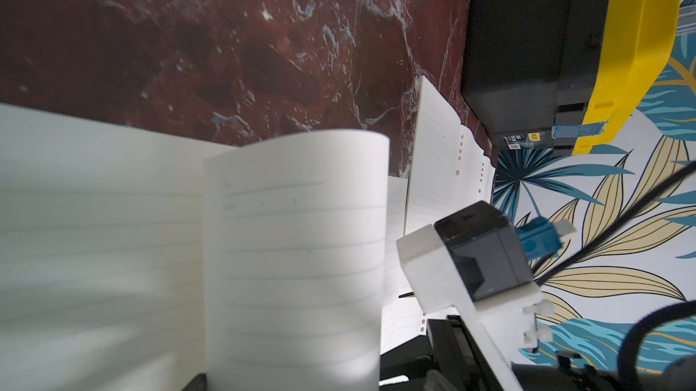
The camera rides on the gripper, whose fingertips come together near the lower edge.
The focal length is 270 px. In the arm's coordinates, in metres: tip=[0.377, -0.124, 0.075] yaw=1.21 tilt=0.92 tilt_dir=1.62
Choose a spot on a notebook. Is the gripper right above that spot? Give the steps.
Notebook: pixel (87, 310)
Where the gripper would land: (231, 332)
Offset right in the image ≈ -0.052 m
Offset up in the image ≈ 0.028 m
Image right, in the arm's axes = (cos(yaw), sin(yaw)) = (cos(1.21), sin(1.21)) = (0.353, 0.936)
Image up, in the arm's axes = (-sin(yaw), cos(yaw)) = (-0.936, 0.353)
Move = offset right · image right + offset up · image up = -0.052 · (0.353, 0.936) + 0.028 · (-0.936, 0.353) = (-0.045, -0.039) m
New position = tip + move = (0.377, -0.124) + (-0.045, -0.039) = (0.332, -0.163) m
Length of the move = √((-0.045)² + (-0.039)²) = 0.060 m
Lined up (within 0.02 m)? 0.060 ≥ 0.02, so no
